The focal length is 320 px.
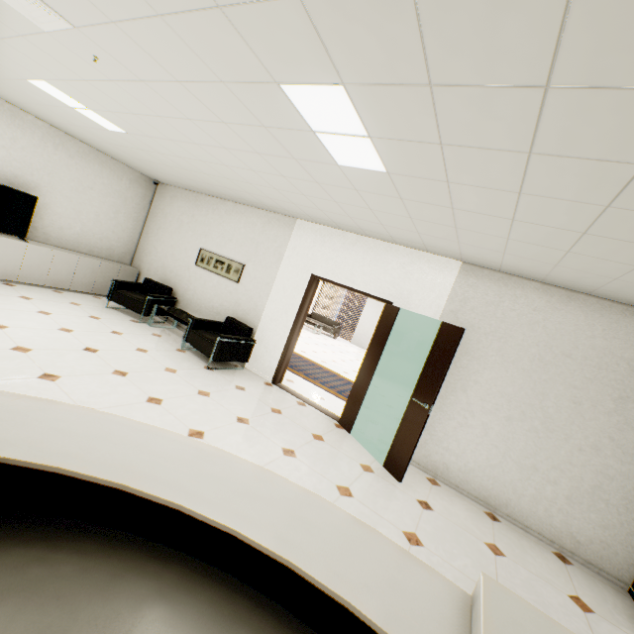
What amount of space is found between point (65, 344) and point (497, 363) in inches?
229

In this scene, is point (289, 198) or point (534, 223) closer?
point (534, 223)

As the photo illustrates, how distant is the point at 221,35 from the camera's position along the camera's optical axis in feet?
5.82

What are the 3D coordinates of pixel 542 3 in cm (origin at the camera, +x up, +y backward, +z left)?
(103, -105, -74)

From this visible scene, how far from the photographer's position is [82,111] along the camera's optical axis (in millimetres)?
4266

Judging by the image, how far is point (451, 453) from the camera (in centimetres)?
439

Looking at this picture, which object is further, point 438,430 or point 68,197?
point 68,197

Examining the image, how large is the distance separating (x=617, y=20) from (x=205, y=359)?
5.86m

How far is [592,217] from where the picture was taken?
2.18 meters

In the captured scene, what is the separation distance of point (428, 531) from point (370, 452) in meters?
1.38

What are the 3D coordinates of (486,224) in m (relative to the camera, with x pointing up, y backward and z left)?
(0.87, -2.96, -1.59)

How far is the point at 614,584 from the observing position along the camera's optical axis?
3500 mm

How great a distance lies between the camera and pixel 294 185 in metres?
4.00

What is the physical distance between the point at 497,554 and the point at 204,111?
516 centimetres

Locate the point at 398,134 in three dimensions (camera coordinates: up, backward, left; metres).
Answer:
(1.19, -2.07, -0.53)

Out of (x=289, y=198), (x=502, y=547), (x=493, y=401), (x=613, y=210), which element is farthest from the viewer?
(x=289, y=198)

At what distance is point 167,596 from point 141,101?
3.94 meters

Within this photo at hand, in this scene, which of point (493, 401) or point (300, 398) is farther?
point (300, 398)

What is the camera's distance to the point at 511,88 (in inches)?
55.6

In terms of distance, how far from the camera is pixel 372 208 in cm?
374

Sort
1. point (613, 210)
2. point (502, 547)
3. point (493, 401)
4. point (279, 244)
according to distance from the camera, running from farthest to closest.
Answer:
point (279, 244) > point (493, 401) > point (502, 547) > point (613, 210)

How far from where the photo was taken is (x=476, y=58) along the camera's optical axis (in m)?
1.33

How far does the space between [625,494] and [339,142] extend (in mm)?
4834
